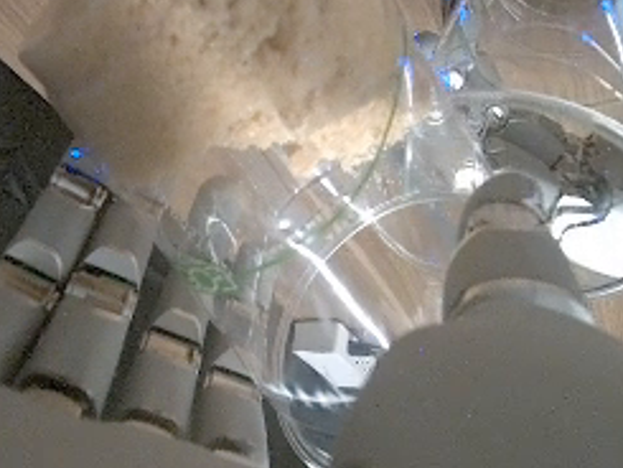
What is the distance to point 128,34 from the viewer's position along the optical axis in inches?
3.73

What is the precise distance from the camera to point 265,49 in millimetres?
102

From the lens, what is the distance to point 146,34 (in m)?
0.095

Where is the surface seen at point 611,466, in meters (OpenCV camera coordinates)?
(0.027, 0.020, 0.055)

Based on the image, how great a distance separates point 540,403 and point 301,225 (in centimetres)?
6.4

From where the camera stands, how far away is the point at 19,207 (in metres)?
0.449

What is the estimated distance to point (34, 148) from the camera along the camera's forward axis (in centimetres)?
47.1

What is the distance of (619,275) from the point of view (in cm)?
26.5

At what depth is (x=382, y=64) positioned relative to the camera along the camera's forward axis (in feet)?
0.385

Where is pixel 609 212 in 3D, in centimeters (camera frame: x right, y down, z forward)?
(11.4, -0.6, 25.0)

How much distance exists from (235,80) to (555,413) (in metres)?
0.070

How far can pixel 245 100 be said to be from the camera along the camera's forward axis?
10.4 centimetres

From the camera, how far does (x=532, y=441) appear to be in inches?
2.17

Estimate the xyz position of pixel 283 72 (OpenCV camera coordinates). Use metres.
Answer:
(-0.006, -0.026, 0.105)

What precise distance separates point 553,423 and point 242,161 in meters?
0.069
